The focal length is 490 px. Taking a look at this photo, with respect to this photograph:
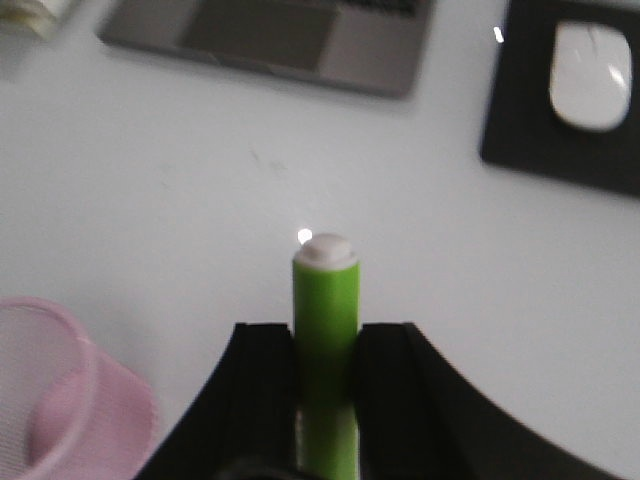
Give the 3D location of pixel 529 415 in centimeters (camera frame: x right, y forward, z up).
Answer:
(12.6, 29.4, -11.0)

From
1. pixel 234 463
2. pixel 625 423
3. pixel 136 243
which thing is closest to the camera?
pixel 234 463

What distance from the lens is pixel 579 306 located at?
1.069ft

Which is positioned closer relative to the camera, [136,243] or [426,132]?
[136,243]

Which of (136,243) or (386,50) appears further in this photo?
(386,50)

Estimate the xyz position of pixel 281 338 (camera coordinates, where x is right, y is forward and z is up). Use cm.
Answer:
(-0.8, 10.8, -2.4)

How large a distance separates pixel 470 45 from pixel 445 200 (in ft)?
0.581

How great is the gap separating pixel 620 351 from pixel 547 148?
6.37 inches

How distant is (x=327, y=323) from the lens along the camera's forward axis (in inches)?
4.16

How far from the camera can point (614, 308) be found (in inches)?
12.74

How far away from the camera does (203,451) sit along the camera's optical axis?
0.075m

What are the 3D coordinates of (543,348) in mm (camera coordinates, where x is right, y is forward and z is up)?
(143, 313, -76)

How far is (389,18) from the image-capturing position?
0.468m

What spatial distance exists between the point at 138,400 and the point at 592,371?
271 millimetres

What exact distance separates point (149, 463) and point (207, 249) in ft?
0.977

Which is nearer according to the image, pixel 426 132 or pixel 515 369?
pixel 515 369

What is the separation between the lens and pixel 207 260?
360 mm

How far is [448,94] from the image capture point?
0.430m

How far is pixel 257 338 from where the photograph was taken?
10.7 centimetres

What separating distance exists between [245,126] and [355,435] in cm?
34.4

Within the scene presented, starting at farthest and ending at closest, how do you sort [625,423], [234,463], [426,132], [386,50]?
[386,50]
[426,132]
[625,423]
[234,463]

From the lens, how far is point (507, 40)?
1.504 ft

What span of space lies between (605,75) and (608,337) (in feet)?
0.699
